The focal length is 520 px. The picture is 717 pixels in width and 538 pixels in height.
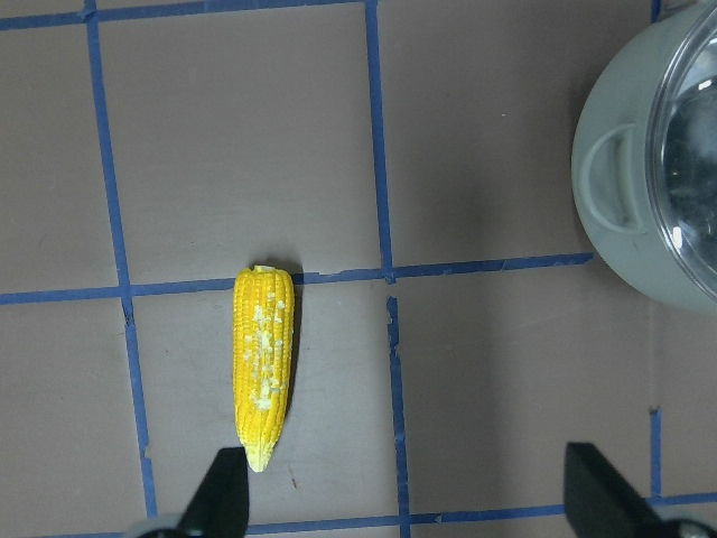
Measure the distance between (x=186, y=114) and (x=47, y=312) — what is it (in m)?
0.219

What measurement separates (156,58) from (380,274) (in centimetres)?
26.7

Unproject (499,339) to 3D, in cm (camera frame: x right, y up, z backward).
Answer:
(12.5, -6.2, -47.4)

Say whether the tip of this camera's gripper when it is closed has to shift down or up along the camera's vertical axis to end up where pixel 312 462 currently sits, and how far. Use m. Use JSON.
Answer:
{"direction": "down", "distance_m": 0.123}

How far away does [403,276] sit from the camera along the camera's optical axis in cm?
46.7

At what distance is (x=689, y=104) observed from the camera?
408 mm

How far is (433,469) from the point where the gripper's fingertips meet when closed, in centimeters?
35.8

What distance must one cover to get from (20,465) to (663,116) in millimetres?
605

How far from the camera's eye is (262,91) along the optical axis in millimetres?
447

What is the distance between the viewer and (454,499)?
49.3 centimetres

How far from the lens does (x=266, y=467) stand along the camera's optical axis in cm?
49.0

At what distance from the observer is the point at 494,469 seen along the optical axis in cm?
49.0

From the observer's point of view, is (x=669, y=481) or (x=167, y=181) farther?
(x=669, y=481)

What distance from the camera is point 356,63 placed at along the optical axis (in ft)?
1.458

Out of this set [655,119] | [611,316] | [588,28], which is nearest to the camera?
[655,119]

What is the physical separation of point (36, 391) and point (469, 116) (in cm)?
46.6

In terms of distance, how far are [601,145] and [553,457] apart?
0.301 metres

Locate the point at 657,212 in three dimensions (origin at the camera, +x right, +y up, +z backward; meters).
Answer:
(0.186, 0.037, -0.326)

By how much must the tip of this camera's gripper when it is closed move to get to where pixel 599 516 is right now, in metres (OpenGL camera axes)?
(0.044, -0.001, 0.037)

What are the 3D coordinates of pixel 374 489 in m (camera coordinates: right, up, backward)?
(0.012, -0.207, -0.492)

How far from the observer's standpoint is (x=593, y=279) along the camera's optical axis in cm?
46.8

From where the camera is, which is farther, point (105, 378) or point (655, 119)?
point (105, 378)

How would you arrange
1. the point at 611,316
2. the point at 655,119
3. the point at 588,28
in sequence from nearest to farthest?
the point at 655,119, the point at 588,28, the point at 611,316

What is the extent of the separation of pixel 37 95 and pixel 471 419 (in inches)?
18.93

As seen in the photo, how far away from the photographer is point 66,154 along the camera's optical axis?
1.488 ft

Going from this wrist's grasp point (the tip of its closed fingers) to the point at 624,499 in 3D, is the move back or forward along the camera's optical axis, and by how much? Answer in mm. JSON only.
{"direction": "back", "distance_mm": 46}

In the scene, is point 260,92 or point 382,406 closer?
point 260,92
